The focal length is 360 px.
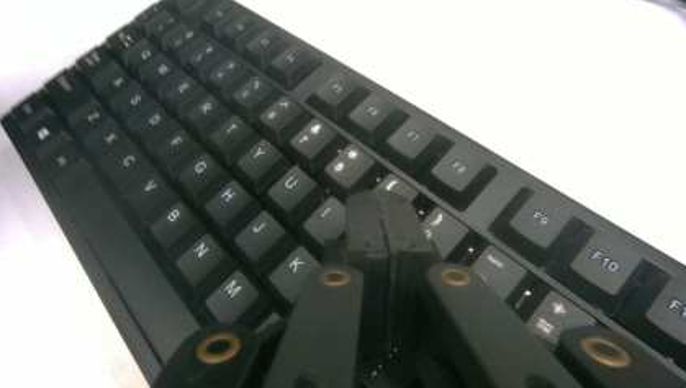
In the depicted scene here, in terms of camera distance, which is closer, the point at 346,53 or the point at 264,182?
the point at 264,182

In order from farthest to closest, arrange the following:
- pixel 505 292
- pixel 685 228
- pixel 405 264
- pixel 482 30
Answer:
pixel 482 30, pixel 685 228, pixel 505 292, pixel 405 264

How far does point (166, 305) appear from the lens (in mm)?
113

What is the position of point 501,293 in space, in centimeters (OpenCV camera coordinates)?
(4.3, 2.7, 9.6)

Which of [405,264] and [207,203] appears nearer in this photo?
[405,264]

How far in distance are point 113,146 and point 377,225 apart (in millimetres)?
128

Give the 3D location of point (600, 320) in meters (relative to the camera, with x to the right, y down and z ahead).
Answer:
(0.066, 0.032, 0.091)

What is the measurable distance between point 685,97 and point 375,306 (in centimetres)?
15.6

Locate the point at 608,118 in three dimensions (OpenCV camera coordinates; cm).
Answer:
(10.5, -3.0, 14.0)

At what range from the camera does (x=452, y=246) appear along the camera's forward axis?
10.3 centimetres

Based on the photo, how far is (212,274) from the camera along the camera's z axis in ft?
0.376

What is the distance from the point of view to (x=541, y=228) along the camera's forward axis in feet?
0.332

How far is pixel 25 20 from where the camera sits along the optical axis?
0.814 ft

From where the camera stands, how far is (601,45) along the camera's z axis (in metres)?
0.158

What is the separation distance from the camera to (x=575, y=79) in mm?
152

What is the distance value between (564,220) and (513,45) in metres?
0.103

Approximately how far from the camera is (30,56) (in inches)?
8.91

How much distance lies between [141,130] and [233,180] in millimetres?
55

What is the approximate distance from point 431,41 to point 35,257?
20.7 cm

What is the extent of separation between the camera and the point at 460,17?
181 mm

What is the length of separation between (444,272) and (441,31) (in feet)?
0.490

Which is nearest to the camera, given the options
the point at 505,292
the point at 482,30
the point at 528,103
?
the point at 505,292

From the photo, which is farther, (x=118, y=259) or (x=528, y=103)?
(x=528, y=103)
